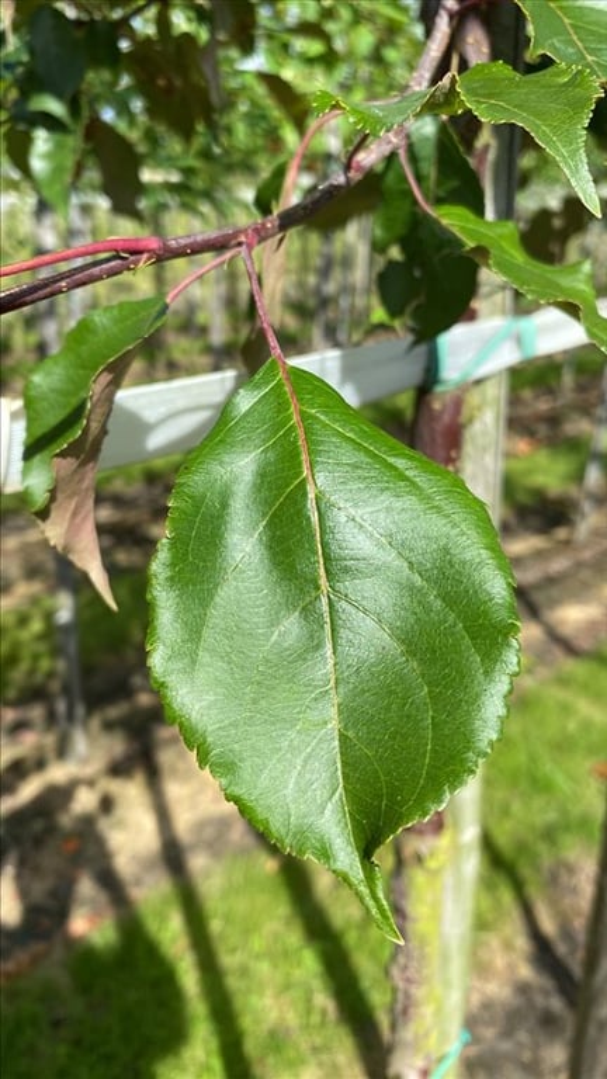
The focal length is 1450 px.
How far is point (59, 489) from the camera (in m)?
0.25
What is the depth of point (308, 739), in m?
0.21
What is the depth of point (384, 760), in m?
0.21
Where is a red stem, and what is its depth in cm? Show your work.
Location: (200, 274)
Edges: (167, 298), (236, 247)
Size in pixels = √((236 − 167)² + (298 − 247)²) = 86 px
Actual size ≈ 1.4 cm
Depth = focal length × actual size / size in pixels = 1450 × 1.4 / 86 = 23.6 cm
